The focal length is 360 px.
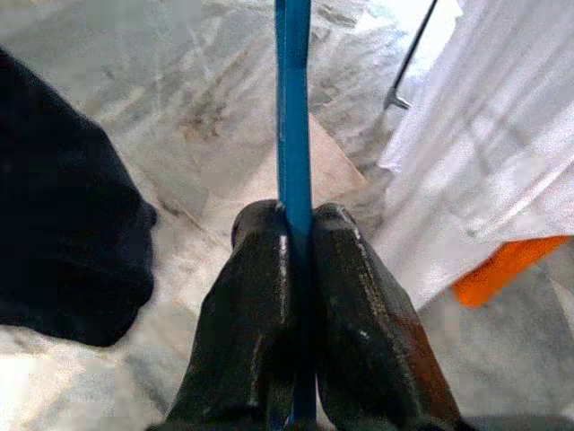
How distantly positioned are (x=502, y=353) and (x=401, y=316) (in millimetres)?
861

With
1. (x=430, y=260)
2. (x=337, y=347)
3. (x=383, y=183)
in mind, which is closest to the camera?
(x=337, y=347)

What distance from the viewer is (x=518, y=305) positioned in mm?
815

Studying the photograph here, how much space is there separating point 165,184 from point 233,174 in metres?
0.184

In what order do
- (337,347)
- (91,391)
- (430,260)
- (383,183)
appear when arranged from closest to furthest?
(337,347), (430,260), (91,391), (383,183)

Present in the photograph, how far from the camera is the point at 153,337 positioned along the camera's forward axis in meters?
0.772

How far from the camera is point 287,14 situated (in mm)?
89

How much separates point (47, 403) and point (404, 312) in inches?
34.92

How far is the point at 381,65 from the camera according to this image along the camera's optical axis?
126.3 cm

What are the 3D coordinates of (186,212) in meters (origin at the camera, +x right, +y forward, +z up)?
(-0.257, 0.927, 0.000)

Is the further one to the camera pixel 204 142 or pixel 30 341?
pixel 204 142

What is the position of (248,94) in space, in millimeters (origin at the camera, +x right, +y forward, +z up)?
(-124, 1158, 375)

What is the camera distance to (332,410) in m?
0.065

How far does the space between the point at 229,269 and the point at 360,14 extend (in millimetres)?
1623

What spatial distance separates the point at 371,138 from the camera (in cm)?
106.7

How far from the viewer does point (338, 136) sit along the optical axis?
1069 mm

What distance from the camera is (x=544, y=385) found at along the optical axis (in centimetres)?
72.0

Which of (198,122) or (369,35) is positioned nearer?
(198,122)

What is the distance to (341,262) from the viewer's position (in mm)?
67

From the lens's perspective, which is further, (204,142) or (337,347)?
(204,142)

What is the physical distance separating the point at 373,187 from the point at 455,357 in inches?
17.49

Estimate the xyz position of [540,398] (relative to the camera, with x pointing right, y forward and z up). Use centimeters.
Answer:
(49.1, 70.8, -36.1)

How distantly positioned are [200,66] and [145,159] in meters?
0.422
